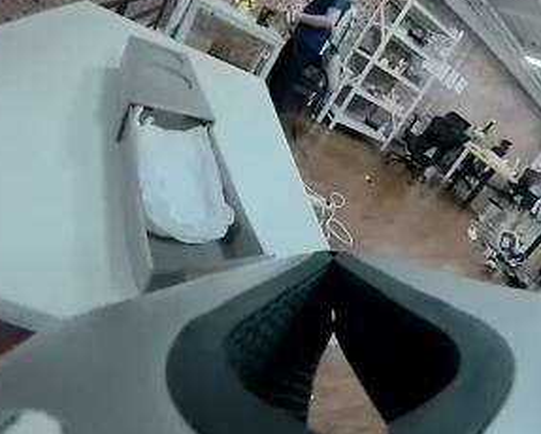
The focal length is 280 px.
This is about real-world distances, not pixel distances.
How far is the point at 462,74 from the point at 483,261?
2853mm

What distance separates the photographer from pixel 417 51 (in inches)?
97.88

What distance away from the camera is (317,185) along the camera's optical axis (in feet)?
6.699

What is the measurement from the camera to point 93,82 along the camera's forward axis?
1.286 feet

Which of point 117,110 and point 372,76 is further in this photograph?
point 372,76

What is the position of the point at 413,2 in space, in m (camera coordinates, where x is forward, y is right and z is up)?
(2.031, 1.393, 2.073)

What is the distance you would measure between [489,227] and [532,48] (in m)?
3.184

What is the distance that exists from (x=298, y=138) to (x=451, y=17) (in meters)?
2.833

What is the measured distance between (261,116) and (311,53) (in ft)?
4.890

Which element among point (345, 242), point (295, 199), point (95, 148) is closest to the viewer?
point (95, 148)

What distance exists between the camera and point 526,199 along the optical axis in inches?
129.69

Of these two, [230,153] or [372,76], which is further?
[372,76]

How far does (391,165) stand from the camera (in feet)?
10.272

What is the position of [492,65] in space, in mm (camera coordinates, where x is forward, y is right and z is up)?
(3145, 3483, 2182)

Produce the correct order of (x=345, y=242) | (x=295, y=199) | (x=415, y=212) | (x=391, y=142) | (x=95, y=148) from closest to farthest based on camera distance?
(x=95, y=148) < (x=295, y=199) < (x=345, y=242) < (x=415, y=212) < (x=391, y=142)

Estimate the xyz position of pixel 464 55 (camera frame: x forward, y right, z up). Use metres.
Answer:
(3.021, 2.798, 2.192)

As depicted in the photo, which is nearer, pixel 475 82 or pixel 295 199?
pixel 295 199

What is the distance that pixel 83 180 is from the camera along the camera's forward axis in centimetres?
29.1

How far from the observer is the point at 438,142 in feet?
8.423

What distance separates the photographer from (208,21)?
8.234ft

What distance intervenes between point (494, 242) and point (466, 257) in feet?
3.174

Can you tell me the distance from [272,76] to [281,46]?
0.920 ft

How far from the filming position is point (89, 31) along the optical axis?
0.486 meters
